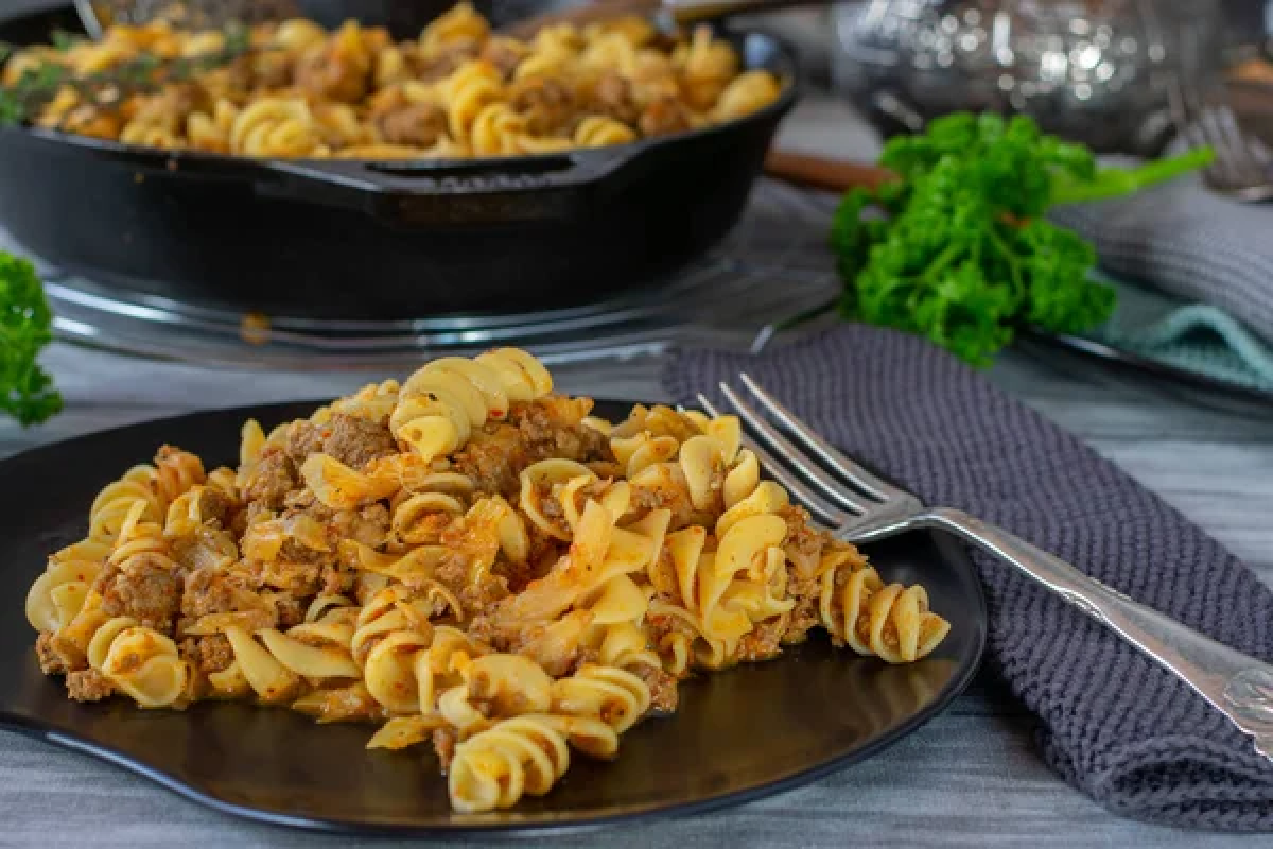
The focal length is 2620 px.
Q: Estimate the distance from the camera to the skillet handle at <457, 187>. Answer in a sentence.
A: Relative to the camera, the skillet handle at <457, 187> sits at a depth of 76.6 centimeters.
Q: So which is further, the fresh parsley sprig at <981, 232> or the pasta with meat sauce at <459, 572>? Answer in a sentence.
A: Between the fresh parsley sprig at <981, 232> and the pasta with meat sauce at <459, 572>, the more distant from the lens is the fresh parsley sprig.
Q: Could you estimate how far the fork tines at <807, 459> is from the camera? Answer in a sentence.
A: From the lens, the fork tines at <807, 459> are about 70.7 centimeters away.
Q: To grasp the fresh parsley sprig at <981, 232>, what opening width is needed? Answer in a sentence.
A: The width across the fresh parsley sprig at <981, 232> works out to 7.4 centimeters.
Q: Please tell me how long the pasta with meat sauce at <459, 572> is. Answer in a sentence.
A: The length of the pasta with meat sauce at <459, 572> is about 20.7 centimeters.
